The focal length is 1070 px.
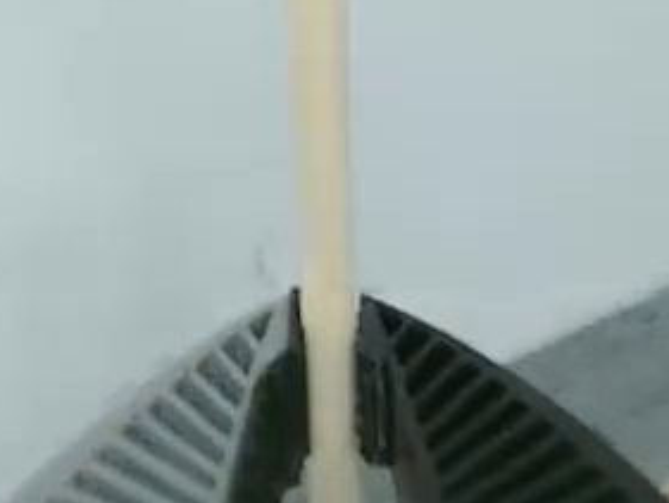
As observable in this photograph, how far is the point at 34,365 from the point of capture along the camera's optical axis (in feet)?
1.453

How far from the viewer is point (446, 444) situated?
0.104m

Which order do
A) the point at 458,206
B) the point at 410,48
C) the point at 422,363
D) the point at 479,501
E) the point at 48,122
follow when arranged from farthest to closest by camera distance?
the point at 458,206, the point at 410,48, the point at 48,122, the point at 422,363, the point at 479,501

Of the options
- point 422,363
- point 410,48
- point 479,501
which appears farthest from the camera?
point 410,48

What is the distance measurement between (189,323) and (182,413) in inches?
14.55

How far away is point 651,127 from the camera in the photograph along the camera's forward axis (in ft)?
1.867

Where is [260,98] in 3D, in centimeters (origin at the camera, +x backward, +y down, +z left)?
(-44.2, -6.3, 3.1)

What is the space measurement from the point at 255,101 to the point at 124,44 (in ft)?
0.210

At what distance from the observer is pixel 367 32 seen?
450 mm

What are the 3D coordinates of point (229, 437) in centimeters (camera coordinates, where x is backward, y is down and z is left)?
(-10.4, 1.7, 1.0)

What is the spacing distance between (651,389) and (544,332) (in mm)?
63

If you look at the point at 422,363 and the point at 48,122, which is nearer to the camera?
the point at 422,363

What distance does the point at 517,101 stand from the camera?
1.676ft

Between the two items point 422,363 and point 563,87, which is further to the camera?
point 563,87

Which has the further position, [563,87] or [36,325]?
[563,87]

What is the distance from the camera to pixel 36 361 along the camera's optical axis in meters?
0.443

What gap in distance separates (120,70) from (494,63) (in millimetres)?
180

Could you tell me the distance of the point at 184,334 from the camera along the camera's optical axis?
474 mm

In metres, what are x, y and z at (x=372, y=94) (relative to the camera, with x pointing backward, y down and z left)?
(-0.466, -0.069, -0.017)

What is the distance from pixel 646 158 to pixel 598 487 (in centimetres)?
51.0

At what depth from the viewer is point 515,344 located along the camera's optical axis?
1.907 ft

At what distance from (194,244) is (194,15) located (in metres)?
0.100

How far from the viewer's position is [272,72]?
43.8 centimetres
